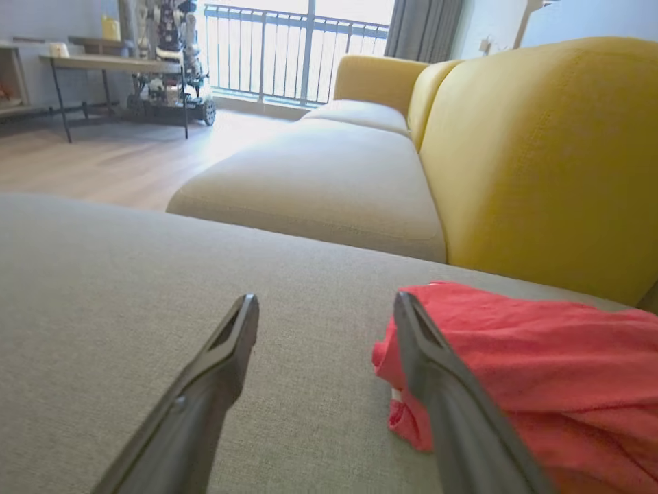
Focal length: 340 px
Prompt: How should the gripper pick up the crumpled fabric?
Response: Pinch a raised fold and lift gently.

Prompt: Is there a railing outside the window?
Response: Yes, there is.

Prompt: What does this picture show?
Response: A gripper's two dark fingers are over a grey sofa seat with yellow backs, next to a crumpled red cloth, in a bright room.

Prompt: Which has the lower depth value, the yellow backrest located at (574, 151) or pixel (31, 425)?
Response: pixel (31, 425)

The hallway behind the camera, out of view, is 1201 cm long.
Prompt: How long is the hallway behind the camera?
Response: 1201 cm

